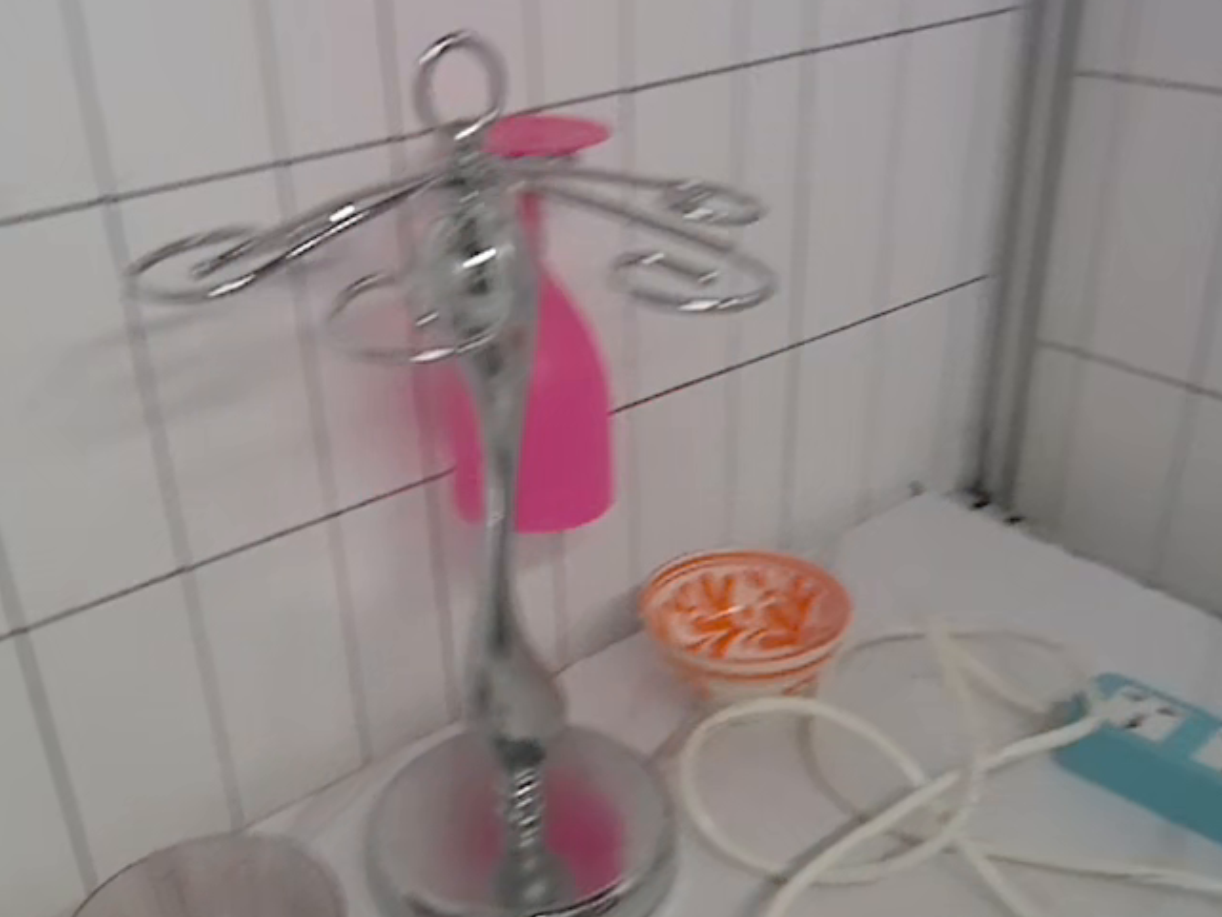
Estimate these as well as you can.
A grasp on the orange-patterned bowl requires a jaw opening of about 4.2 in.
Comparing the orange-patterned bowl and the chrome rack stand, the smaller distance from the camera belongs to the chrome rack stand.
